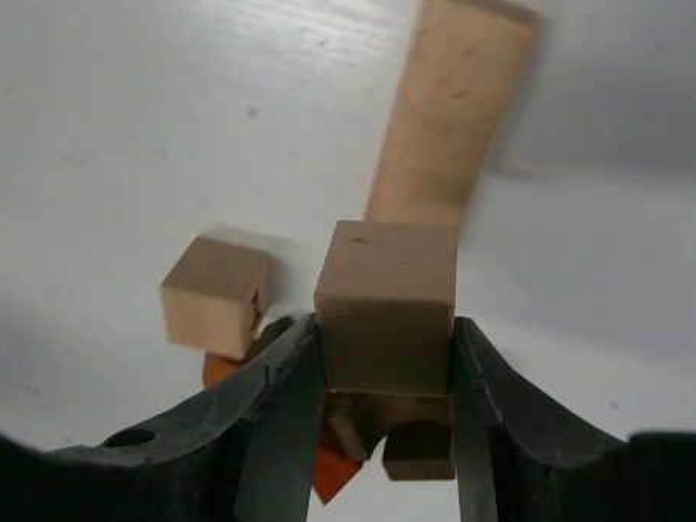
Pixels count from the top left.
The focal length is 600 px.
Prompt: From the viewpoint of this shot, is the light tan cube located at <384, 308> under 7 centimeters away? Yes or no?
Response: No.

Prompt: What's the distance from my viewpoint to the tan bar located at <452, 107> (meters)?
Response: It's roughly 0.167 meters from the lens.

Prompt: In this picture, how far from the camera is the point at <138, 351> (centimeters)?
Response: Close to 29.2 centimeters.

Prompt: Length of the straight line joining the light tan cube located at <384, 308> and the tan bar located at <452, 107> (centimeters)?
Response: The distance is about 7.0 centimeters.

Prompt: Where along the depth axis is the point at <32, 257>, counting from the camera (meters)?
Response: Roughly 0.269 meters from the viewpoint.

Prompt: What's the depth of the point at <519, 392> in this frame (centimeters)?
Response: Around 9.3 centimeters.

